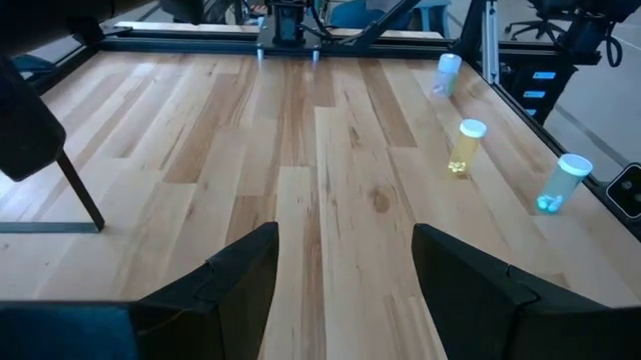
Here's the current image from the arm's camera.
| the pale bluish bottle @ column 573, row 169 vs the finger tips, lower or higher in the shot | higher |
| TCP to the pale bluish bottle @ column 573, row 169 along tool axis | 0.197 metres |
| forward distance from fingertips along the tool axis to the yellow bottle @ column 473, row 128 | 0.254 metres |
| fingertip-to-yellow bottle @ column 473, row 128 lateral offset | 0.152 metres right |
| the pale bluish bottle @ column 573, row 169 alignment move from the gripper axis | 0.229 metres right; 0.037 metres down |
